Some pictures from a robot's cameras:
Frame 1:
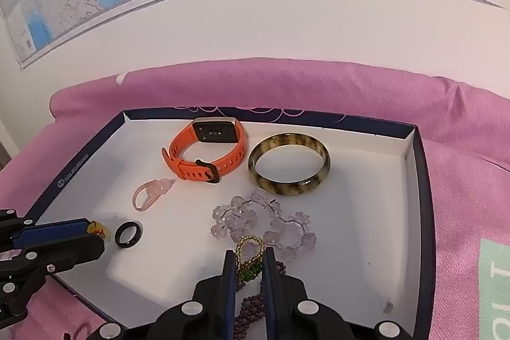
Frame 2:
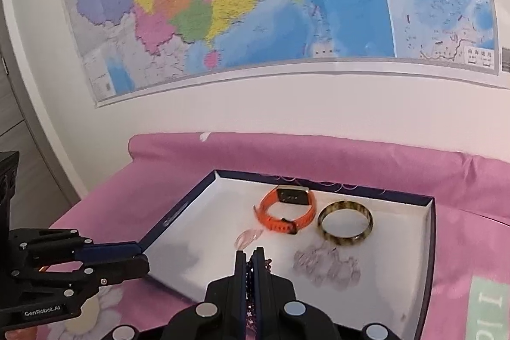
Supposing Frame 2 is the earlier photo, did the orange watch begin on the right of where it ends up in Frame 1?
yes
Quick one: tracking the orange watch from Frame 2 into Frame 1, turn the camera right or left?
left
